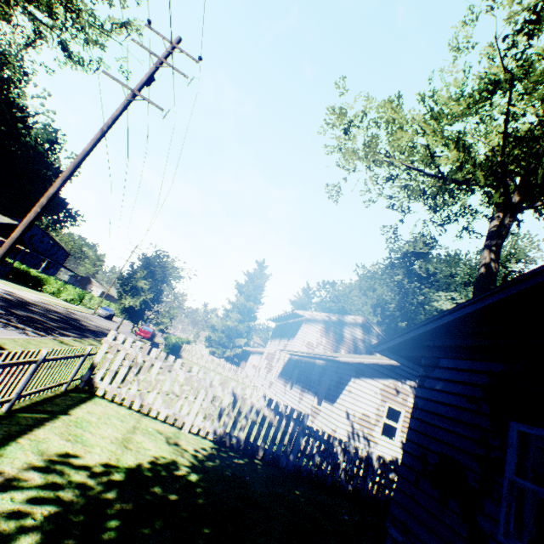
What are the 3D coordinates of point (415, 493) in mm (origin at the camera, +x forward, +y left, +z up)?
(5207, -2742, -4239)

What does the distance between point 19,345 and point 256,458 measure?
9.35 m

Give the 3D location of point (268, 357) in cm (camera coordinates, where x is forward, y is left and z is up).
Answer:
(2930, 41, -920)

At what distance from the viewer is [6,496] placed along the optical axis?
3.60 m

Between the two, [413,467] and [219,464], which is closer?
[413,467]

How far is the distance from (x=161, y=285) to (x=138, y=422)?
11.1 meters

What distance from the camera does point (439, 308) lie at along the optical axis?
99.0 feet

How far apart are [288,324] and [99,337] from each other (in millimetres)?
16481

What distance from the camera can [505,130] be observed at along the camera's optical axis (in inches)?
420

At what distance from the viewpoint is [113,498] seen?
14.5ft

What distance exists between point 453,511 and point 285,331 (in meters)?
23.3

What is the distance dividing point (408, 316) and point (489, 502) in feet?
109

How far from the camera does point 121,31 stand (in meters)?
18.4

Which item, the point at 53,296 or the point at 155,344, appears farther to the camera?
the point at 53,296

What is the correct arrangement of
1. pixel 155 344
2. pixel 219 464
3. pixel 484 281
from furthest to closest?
pixel 155 344 > pixel 484 281 > pixel 219 464

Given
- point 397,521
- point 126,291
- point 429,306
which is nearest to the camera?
point 397,521

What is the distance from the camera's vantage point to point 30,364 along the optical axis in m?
5.59

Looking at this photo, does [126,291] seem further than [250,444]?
Yes

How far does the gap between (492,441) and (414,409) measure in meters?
1.76

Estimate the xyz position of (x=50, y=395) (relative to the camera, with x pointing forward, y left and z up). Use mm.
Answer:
(7148, 5819, -3250)

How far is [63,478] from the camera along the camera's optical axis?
4367 millimetres

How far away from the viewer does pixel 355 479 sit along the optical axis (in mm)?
9711

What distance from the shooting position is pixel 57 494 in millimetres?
4008
